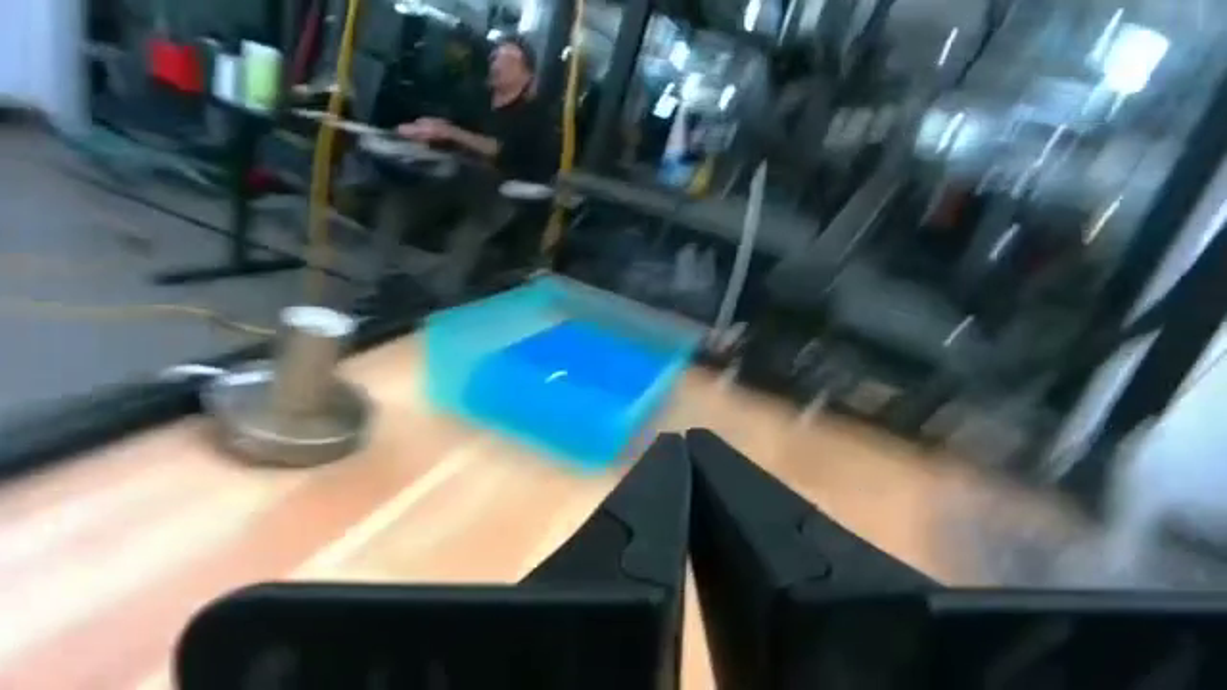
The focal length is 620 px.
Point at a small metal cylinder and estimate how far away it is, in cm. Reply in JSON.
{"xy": [317, 328], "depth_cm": 39.1}
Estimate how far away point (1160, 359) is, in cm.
62.9
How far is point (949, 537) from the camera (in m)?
0.573
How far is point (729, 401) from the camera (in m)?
0.734
